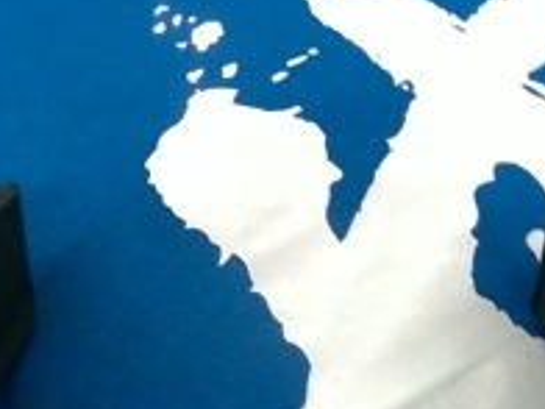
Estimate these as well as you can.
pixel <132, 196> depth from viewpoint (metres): 0.097
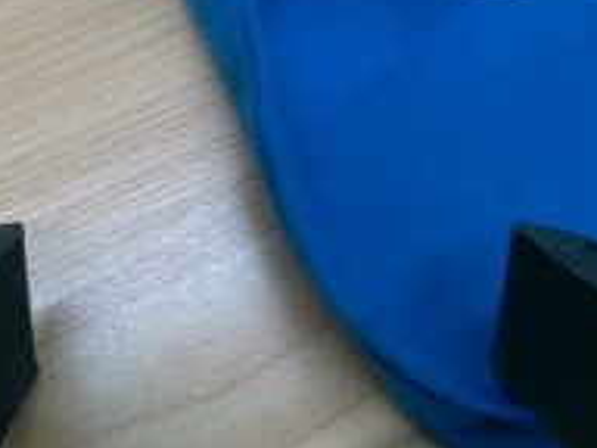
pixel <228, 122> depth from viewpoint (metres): 0.124
